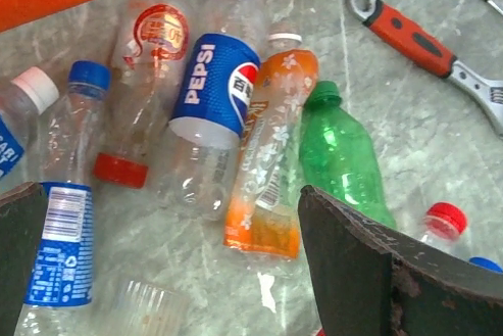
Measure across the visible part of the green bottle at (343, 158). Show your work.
Actual size ≈ 5.9 cm
Edges: (303, 170), (374, 150)
Size in pixels = √((374 − 303)² + (170 − 150)²) = 74 px
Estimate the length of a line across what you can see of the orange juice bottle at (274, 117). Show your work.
Actual size ≈ 18.4 cm
Edges: (260, 251), (284, 31)
Size in pixels = √((284 − 260)² + (251 − 31)²) = 221 px
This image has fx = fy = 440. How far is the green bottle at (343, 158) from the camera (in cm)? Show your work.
Depth = focal length × actual size / size in pixels = 440 × 5.9 / 74 = 35.1 cm
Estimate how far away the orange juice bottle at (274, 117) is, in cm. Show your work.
Depth = focal length × actual size / size in pixels = 440 × 18.4 / 221 = 36.6 cm
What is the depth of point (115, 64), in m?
0.348
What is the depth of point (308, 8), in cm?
44.7
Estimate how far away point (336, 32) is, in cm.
45.0
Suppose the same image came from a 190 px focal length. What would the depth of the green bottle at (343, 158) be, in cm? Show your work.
Depth = focal length × actual size / size in pixels = 190 × 5.9 / 74 = 15.1 cm
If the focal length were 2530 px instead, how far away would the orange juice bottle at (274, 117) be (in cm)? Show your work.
Depth = focal length × actual size / size in pixels = 2530 × 18.4 / 221 = 210.6 cm
